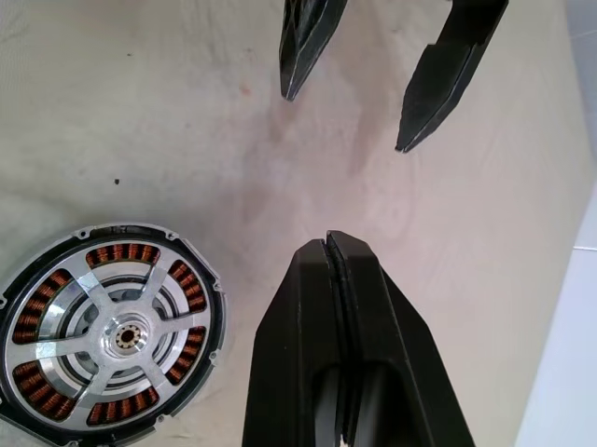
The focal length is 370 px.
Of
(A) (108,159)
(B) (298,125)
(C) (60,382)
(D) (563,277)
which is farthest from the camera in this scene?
(D) (563,277)

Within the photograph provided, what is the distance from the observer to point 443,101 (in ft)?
0.495

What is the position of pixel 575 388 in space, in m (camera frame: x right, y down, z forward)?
(0.351, 0.208, 0.457)

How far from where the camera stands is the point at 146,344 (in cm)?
14.7

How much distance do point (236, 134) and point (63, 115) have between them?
0.272 feet

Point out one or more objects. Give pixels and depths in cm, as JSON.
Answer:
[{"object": "housing", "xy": [107, 335], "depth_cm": 14.0}]

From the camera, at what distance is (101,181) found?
0.516ft

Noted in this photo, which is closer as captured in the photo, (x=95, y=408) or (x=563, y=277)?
(x=95, y=408)

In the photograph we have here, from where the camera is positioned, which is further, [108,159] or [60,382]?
[108,159]

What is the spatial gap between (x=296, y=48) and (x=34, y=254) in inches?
4.98

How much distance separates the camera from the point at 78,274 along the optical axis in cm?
13.8

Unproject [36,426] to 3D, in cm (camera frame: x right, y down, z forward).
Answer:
(-9.0, 7.2, 12.8)

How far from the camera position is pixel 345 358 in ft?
0.203

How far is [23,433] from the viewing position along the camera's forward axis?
0.128 m

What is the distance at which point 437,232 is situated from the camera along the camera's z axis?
309 millimetres

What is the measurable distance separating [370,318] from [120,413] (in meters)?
0.129

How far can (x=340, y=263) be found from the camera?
0.253 ft

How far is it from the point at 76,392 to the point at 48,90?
11.8 cm
